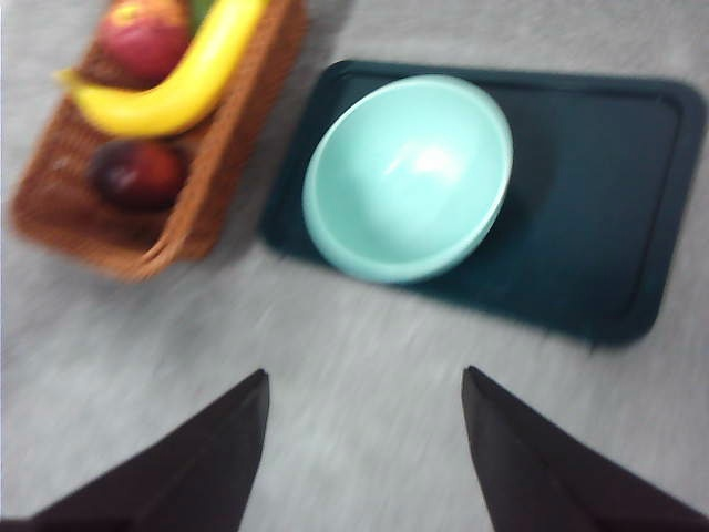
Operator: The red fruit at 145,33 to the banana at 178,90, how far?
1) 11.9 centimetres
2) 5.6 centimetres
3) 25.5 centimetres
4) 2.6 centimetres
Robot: 2
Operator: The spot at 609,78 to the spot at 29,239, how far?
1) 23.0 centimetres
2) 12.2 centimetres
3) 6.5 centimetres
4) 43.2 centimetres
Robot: 4
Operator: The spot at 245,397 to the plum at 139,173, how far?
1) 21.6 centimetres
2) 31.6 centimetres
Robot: 2
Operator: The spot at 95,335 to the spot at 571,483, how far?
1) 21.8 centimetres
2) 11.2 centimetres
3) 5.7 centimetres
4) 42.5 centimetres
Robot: 4
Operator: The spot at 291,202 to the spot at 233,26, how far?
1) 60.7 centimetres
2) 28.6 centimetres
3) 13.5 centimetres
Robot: 3
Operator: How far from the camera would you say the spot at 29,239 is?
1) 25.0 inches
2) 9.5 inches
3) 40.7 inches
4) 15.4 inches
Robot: 4
